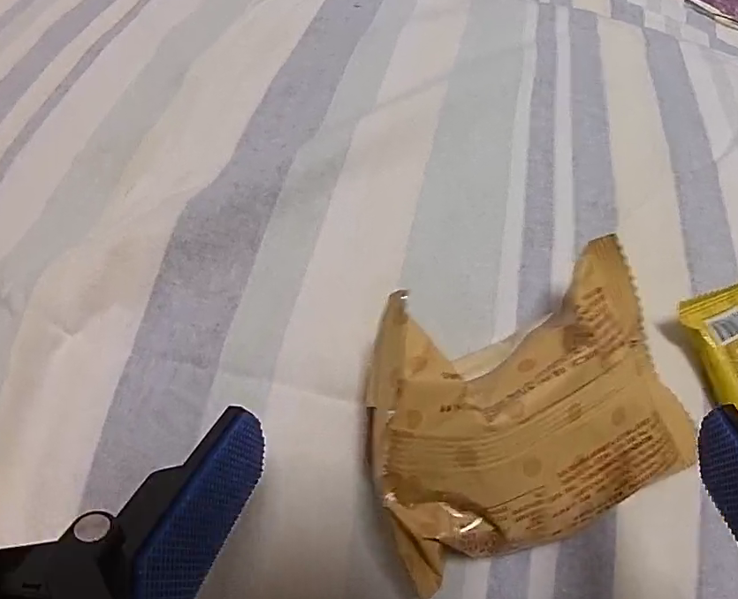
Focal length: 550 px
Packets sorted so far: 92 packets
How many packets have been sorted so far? 92 packets
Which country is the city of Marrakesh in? Marrakesh is in Morocco.
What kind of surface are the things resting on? They are resting on a pale cloth with blue, grey and greenish stripes.
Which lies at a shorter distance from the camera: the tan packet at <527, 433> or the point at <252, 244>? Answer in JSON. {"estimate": "tan packet at <527, 433>"}
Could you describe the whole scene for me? A crumpled golden-brown packet with printed text lies on a striped cloth, with part of a yellow packet at the right edge. The dark blue and black fingers of a gripper reach in from the lower corners.
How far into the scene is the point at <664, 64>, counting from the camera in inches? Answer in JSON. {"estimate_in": 10.4}
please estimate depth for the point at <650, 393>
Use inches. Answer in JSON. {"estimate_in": 5.8}
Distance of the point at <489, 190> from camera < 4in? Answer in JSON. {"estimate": false}
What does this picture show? It shows a gripper's fingers on either side of a crumpled brown packet lying on striped fabric, with a yellow packet partly in view.
